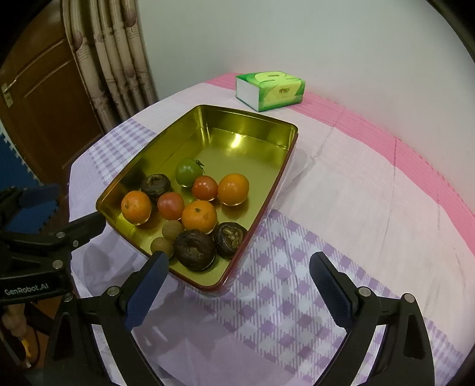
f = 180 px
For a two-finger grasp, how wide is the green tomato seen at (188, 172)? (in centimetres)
About 3.9 centimetres, judging by the image.
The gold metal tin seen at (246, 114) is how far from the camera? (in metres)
Estimated at 0.258 metres.
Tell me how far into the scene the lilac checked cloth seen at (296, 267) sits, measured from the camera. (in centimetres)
I'd say 17.4 centimetres.
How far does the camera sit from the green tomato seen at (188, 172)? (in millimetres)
Depth: 214 millimetres.
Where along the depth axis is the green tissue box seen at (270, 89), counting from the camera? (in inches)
Maybe 12.3 inches.
